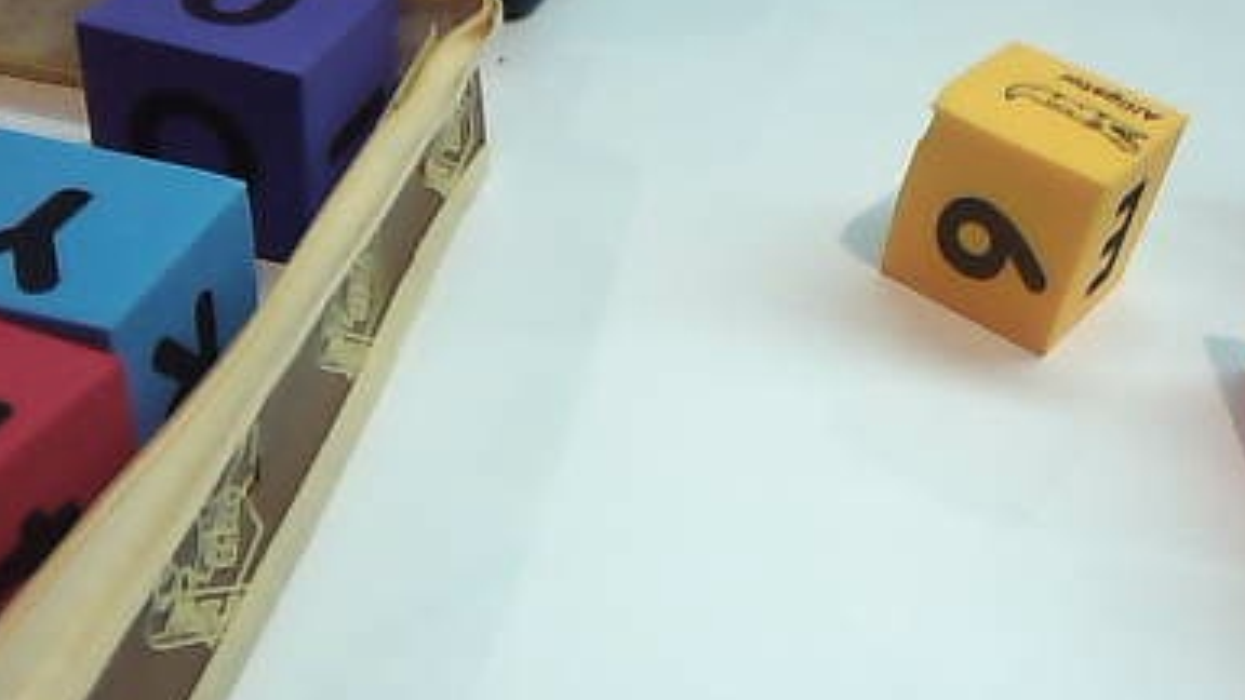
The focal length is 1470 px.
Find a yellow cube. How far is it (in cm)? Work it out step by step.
Location: (1045, 160)
Opposite edges: (973, 318), (1082, 68)
Span in the image = sqrt((1082 - 973)^2 + (318 - 68)^2) = 273 px
Physical span: about 6.8 cm
Distance = focal length * physical span / span in the image = 1470 * 6.8 / 273 = 36.6 cm
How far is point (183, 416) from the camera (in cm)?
22.7
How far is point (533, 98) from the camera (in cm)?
42.1
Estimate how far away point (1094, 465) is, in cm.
33.0
